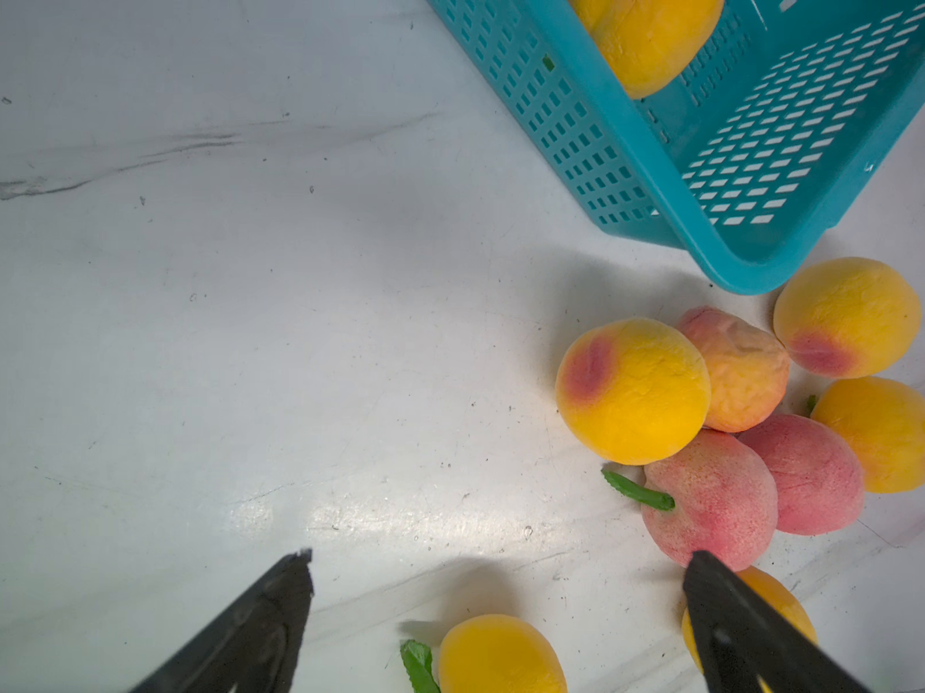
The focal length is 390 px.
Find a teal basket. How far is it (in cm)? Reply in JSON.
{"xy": [725, 167], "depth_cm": 23.0}
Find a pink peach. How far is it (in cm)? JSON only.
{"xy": [718, 480], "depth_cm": 21.9}
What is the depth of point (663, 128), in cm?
25.9
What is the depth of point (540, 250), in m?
0.240
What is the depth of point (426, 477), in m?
0.231
